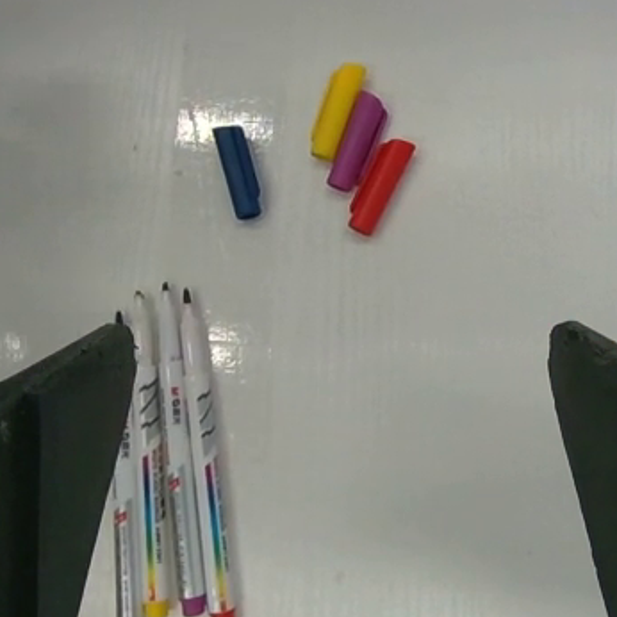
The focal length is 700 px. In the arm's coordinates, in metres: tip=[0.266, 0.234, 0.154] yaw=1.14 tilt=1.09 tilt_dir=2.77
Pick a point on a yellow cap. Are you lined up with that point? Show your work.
Yellow cap: pixel (339, 109)
Going straight down, the gripper lands at: (383, 367)
Error right in the picture ≈ -0.016 m
Error up in the picture ≈ 0.106 m
Picture right, in the arm's axes = (cos(yaw), sin(yaw)) = (cos(1.14), sin(1.14)) = (0.418, 0.909)
Picture up, in the arm's axes = (-sin(yaw), cos(yaw)) = (-0.909, 0.418)
Move = error right * picture right + error up * picture up = -0.016 * (0.418, 0.909) + 0.106 * (-0.909, 0.418) = (-0.103, 0.030) m
Target = tip + move = (0.266, 0.234) + (-0.103, 0.030) = (0.163, 0.264) m
Length of the move = sqrt((-0.103)^2 + 0.030^2) = 0.107 m
Lined up (within 0.02 m)? 0.107 >= 0.02, so no
